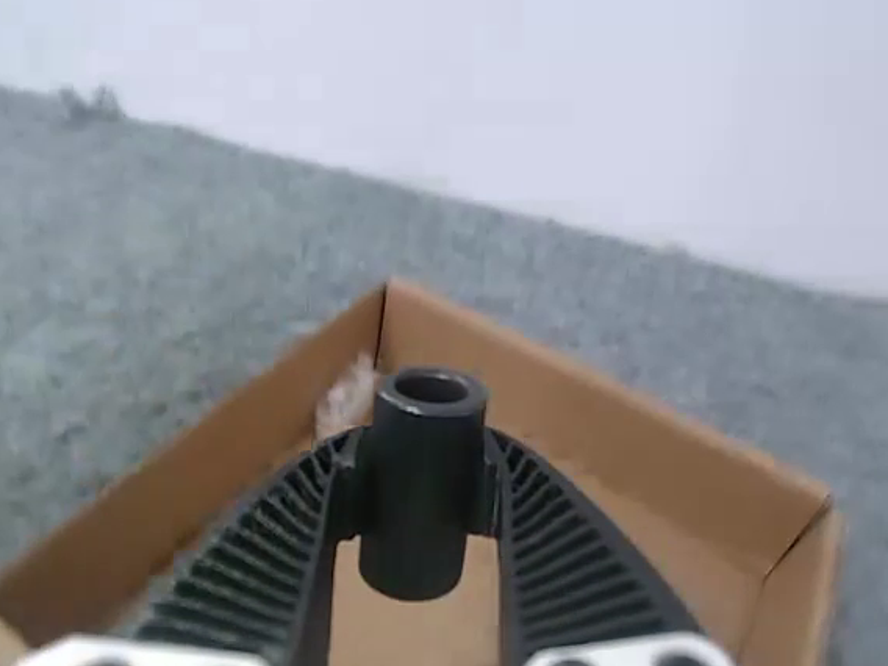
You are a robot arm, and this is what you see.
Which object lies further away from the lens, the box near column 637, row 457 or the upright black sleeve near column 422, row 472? the box
